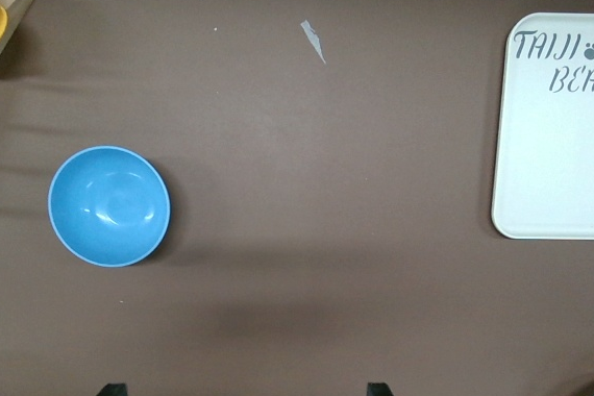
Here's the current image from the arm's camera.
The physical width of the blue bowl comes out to 13.3 cm.
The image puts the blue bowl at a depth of 48.6 cm.
